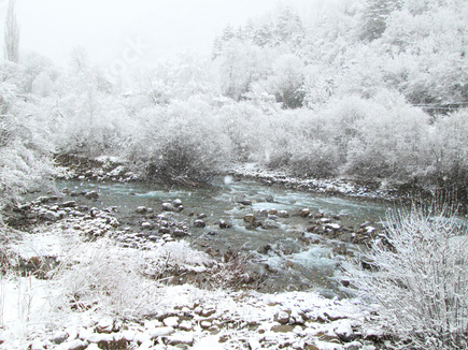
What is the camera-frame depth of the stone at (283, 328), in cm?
431.6
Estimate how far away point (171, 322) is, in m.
4.301
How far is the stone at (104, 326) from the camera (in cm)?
390.8
